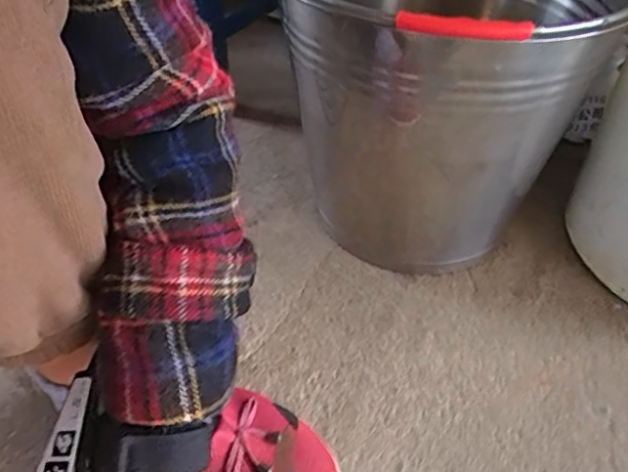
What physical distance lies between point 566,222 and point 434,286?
18.2 centimetres

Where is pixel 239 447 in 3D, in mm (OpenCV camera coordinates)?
(-56, 159, 440)

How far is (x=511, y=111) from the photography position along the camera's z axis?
0.428 m

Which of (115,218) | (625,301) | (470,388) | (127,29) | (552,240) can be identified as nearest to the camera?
(127,29)

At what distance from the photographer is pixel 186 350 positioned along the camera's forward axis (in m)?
0.292

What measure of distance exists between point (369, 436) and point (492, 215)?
26.5cm

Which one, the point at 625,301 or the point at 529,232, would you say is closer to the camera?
the point at 625,301

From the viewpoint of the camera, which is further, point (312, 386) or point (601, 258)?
point (601, 258)

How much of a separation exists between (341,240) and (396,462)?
0.245 m

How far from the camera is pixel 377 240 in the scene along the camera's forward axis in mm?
600

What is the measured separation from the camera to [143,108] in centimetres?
28.8

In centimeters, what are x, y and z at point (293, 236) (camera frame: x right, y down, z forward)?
(-2.4, 0.0, 67.0)

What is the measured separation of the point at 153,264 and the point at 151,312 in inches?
0.92

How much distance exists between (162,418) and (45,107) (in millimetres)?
158

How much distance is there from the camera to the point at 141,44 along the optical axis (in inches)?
10.00

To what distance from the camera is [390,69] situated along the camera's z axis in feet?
1.425

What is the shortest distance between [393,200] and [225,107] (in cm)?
26.8

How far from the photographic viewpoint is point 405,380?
533mm

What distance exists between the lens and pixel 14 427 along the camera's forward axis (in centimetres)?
50.6

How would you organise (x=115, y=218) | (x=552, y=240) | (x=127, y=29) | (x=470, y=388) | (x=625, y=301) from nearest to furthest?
(x=127, y=29) < (x=115, y=218) < (x=470, y=388) < (x=625, y=301) < (x=552, y=240)

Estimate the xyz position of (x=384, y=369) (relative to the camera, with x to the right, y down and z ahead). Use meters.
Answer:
(0.067, 0.126, 0.541)

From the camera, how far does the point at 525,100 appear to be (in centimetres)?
42.6
